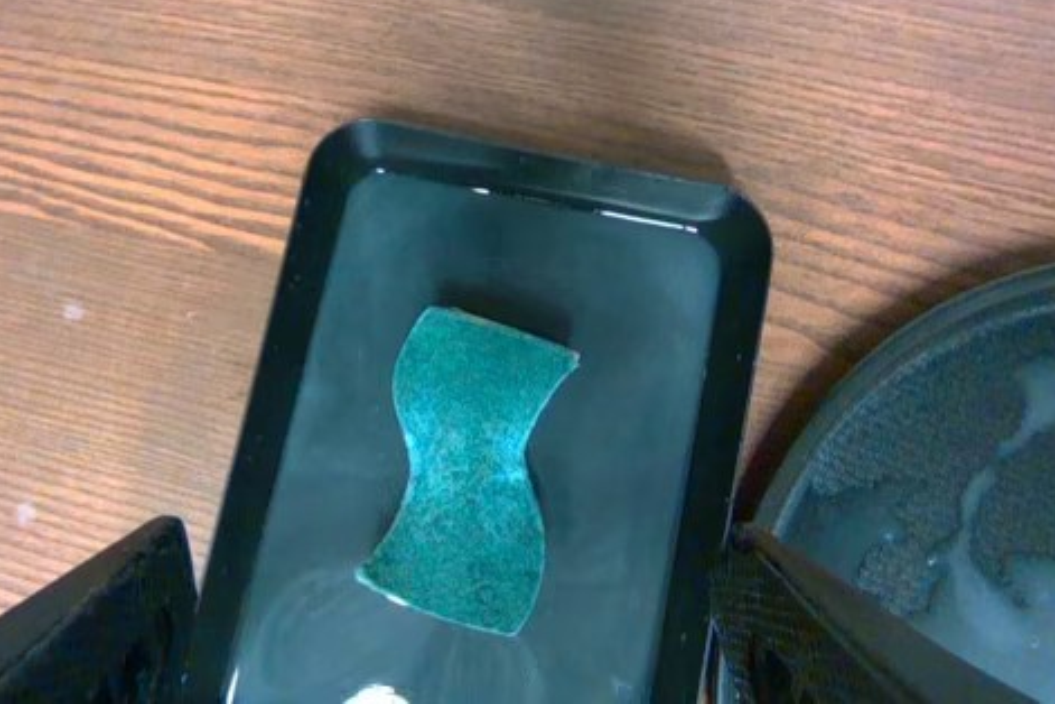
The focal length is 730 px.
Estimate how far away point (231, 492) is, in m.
0.28
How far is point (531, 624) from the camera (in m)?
0.30
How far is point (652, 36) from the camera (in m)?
0.34
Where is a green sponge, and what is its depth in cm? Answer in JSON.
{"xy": [471, 467], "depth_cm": 28.3}
